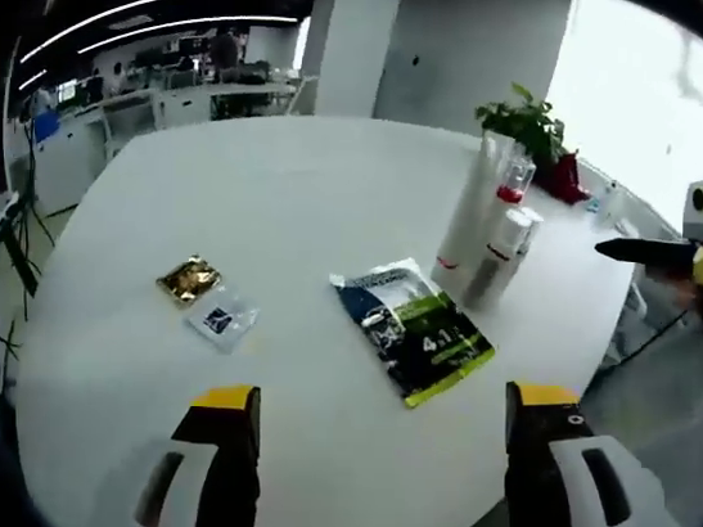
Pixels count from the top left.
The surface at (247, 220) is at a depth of 36.8 centimetres.
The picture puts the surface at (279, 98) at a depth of 278.0 centimetres.
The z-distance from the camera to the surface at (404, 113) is 311.2 centimetres.
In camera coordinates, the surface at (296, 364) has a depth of 21.8 centimetres.
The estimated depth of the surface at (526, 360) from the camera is 24.2 centimetres.
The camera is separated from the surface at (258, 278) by 28.8 centimetres.
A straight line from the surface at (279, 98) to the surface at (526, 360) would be 347.1 centimetres long.
